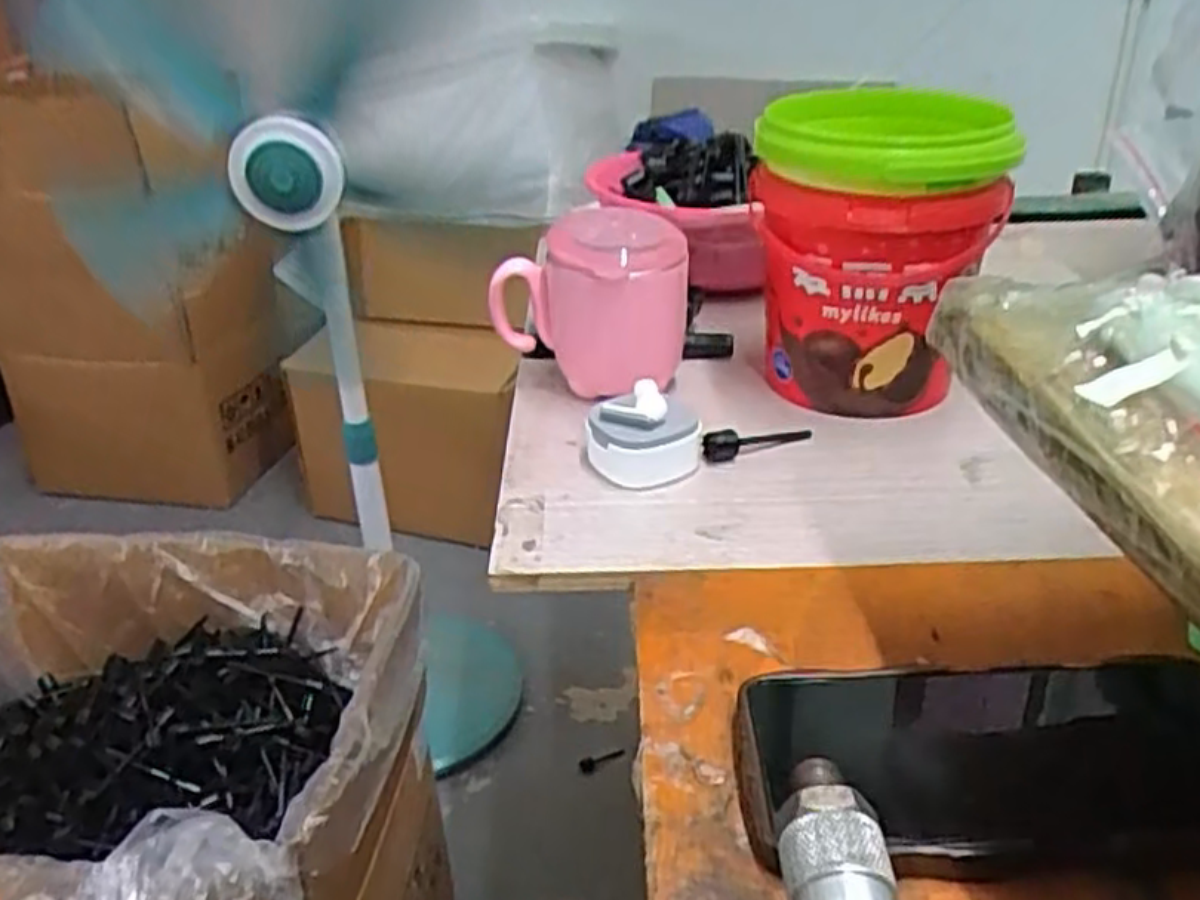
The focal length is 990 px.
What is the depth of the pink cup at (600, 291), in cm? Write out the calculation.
Endpoints: (488, 302), (686, 302)
Real span ≈ 11.7 cm
Span in pixels = 686 - 488 = 198 px
Depth = focal length · real span / span in pixels = 990 · 11.7 / 198 = 58.5 cm
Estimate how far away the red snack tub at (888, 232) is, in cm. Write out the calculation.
Endpoints: (888, 86), (888, 417)
Real span ≈ 18.9 cm
Span in pixels = 417 - 86 = 331 px
Depth = focal length · real span / span in pixels = 990 · 18.9 / 331 = 56.5 cm
